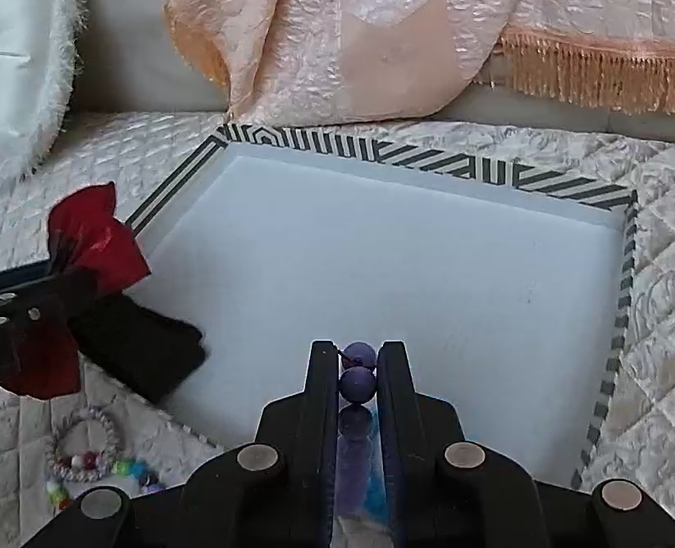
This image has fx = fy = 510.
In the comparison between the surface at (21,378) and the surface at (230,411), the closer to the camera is the surface at (21,378).
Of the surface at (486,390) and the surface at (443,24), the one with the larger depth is the surface at (443,24).
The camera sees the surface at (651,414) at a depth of 21.7 cm.
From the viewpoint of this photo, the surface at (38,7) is 43.1 cm away.
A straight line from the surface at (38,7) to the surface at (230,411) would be 48.1 cm long.
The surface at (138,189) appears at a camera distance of 44.8 cm.
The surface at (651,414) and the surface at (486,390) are 9.0 cm apart.
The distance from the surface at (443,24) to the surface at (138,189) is 30.8 cm.
